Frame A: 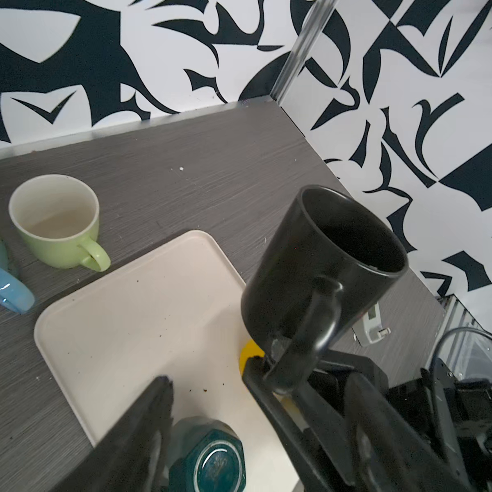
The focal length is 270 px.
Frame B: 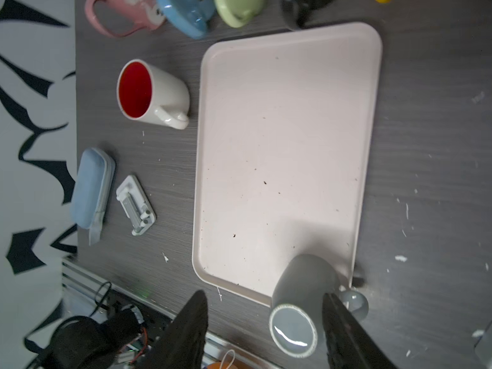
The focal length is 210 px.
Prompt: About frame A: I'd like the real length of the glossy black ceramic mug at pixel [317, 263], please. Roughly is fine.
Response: Approx. 12 cm

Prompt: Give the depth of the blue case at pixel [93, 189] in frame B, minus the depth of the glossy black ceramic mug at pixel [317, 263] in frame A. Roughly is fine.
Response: 31 cm

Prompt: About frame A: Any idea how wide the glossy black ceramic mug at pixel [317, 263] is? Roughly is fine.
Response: Approx. 7 cm

